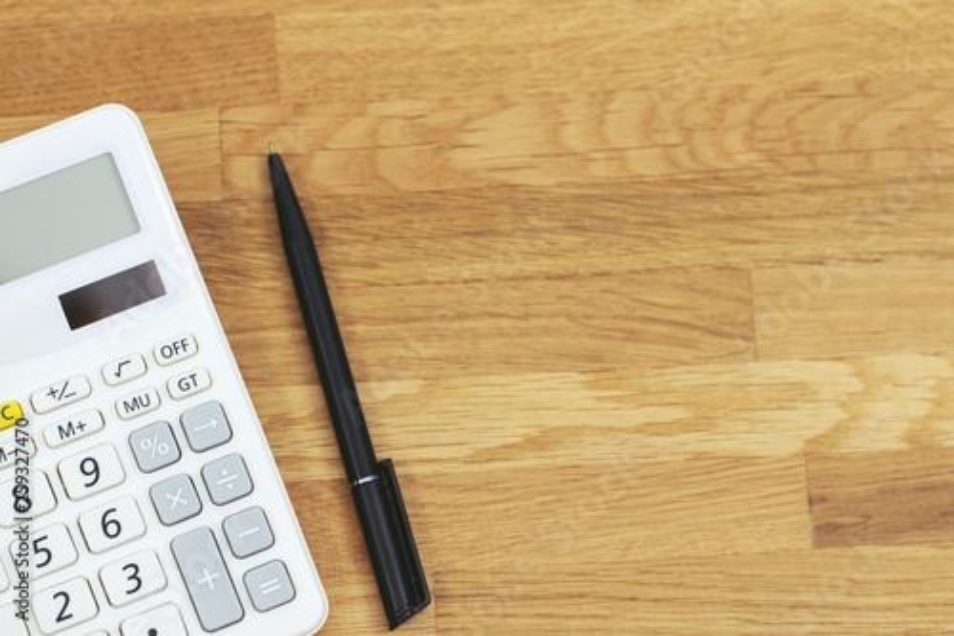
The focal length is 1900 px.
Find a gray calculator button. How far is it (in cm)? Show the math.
Location: (207, 579)
Opposite edges: (187, 533), (226, 625)
Size in the image = sqrt((226 - 187)^2 + (625 - 533)^2) = 100 px
True size ≈ 2.7 cm
Distance from the camera = focal length * true size / size in the image = 1900 * 2.7 / 100 = 51.3 cm
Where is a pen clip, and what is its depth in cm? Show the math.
Location: (405, 545)
Opposite edges: (388, 459), (416, 612)
Size in the image = sqrt((416 - 388)^2 + (612 - 459)^2) = 156 px
True size ≈ 4.5 cm
Distance from the camera = focal length * true size / size in the image = 1900 * 4.5 / 156 = 54.8 cm
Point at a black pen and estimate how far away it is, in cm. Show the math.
Location: (350, 419)
Opposite edges: (269, 144), (411, 614)
Size in the image = sqrt((411 - 269)^2 + (614 - 144)^2) = 491 px
True size ≈ 14.1 cm
Distance from the camera = focal length * true size / size in the image = 1900 * 14.1 / 491 = 54.6 cm
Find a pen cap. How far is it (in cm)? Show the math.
Location: (392, 547)
Opposite edges: (378, 465), (409, 617)
Size in the image = sqrt((409 - 378)^2 + (617 - 465)^2) = 155 px
True size ≈ 4.5 cm
Distance from the camera = focal length * true size / size in the image = 1900 * 4.5 / 155 = 55.2 cm
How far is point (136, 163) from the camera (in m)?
0.537
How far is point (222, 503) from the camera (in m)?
0.526
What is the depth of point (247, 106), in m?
0.566
